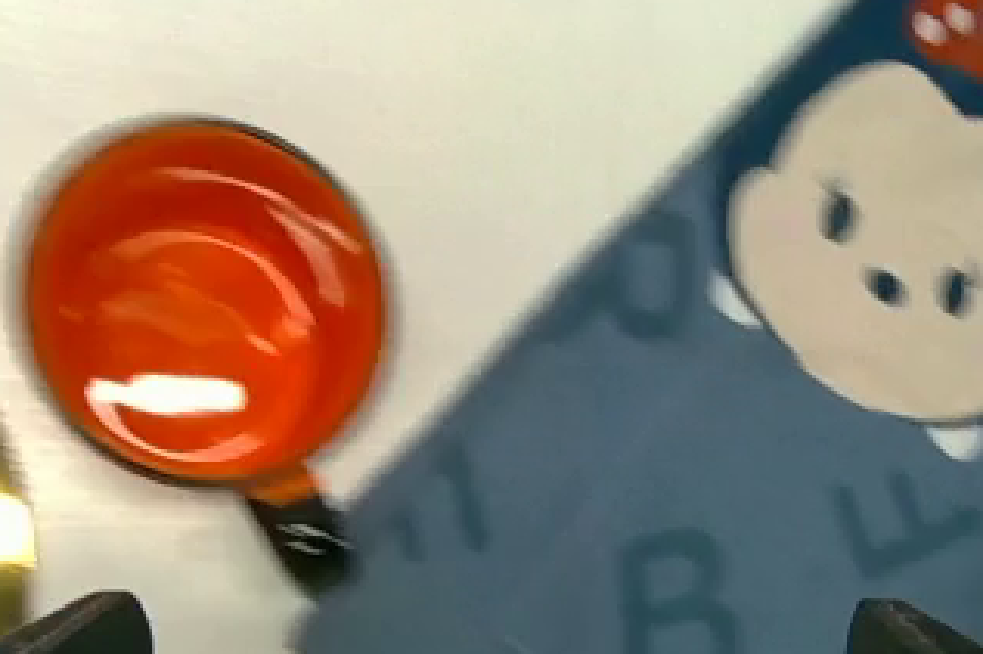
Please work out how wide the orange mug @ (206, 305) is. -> 82 mm
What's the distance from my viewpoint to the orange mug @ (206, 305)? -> 299 mm
